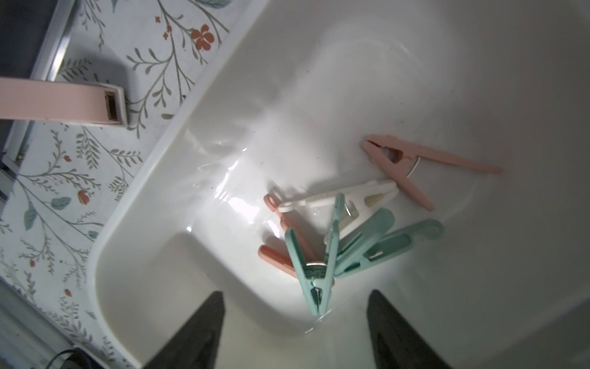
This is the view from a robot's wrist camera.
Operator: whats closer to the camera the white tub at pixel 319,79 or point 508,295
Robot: Point 508,295
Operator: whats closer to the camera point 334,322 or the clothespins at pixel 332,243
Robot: The clothespins at pixel 332,243
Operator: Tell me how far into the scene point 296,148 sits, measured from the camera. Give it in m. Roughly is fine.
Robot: 0.14 m
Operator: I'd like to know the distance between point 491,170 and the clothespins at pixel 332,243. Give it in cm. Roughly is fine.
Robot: 10 cm
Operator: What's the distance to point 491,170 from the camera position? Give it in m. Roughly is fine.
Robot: 0.12 m
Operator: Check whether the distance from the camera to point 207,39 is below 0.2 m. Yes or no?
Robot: Yes
